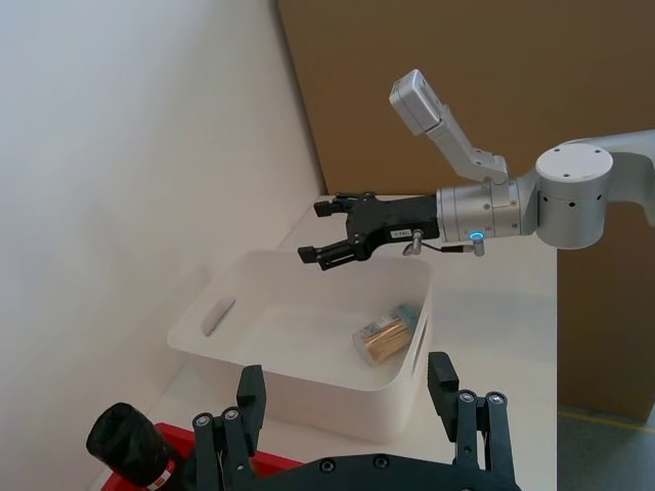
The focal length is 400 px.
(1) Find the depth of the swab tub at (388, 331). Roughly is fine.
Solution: Depth: 20 in.
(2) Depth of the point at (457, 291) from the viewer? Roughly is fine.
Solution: That's 24 in.
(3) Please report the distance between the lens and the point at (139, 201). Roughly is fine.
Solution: The point at (139, 201) sits about 21 in away.
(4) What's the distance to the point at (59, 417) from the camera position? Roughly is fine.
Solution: The depth is 18 in.
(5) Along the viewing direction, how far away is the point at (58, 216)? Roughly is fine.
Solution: Somewhere near 17 in.
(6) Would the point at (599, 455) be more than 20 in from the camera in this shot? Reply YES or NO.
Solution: YES.
